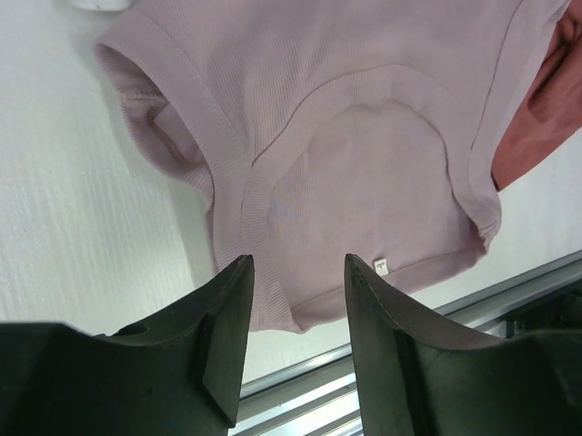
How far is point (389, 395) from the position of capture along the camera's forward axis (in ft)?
0.246

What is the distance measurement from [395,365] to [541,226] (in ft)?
1.343

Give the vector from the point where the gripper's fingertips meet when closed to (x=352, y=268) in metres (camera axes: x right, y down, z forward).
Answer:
(0.020, -0.001, -0.020)

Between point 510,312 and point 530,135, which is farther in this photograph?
point 510,312

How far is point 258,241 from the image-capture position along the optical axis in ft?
0.754

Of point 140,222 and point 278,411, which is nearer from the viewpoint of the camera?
point 140,222

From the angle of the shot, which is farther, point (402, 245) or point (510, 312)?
point (510, 312)

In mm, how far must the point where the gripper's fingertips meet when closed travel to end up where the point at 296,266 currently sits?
121

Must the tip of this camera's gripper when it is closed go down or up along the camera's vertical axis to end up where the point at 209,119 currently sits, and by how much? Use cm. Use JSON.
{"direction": "up", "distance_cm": 7.1}

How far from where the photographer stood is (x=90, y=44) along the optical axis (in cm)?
19.3

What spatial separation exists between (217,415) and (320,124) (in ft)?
0.631

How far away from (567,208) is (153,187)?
1.461 ft

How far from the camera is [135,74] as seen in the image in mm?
189

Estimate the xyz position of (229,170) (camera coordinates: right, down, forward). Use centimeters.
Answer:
(-3.6, -2.7, 19.5)

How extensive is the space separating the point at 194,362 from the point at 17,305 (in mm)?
191

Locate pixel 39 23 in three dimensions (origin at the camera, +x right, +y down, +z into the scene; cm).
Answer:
(-13.3, -10.1, 18.2)

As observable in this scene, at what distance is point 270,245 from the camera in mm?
255

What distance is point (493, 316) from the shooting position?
38.0cm

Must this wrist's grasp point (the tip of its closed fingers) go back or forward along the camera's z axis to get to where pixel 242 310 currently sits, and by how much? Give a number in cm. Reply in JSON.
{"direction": "back", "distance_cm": 2.7}

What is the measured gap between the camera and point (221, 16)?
0.635 ft

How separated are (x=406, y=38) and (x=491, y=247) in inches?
9.34

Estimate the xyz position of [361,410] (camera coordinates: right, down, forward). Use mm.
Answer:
(21, 60, 110)

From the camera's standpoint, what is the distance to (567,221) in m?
0.411

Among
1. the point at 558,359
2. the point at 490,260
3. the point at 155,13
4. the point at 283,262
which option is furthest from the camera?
the point at 490,260

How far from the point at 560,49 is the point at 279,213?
0.302 m

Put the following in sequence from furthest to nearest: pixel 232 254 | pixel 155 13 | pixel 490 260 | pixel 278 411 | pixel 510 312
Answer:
1. pixel 510 312
2. pixel 490 260
3. pixel 278 411
4. pixel 232 254
5. pixel 155 13

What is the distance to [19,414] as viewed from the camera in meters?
0.032
